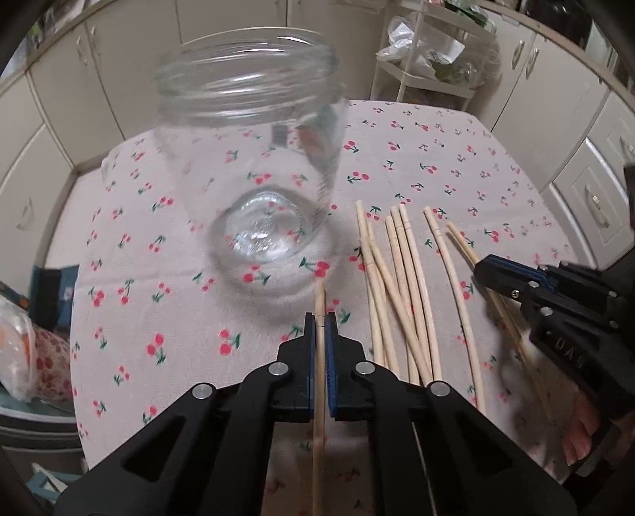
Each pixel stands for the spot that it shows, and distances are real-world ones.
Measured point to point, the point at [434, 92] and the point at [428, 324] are 98 cm apart.
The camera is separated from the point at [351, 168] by 21 cm.
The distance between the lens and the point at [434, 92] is 71 cm.
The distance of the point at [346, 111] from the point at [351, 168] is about 10 cm.
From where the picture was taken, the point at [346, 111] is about 25 cm away.
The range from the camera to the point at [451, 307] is 15 cm.
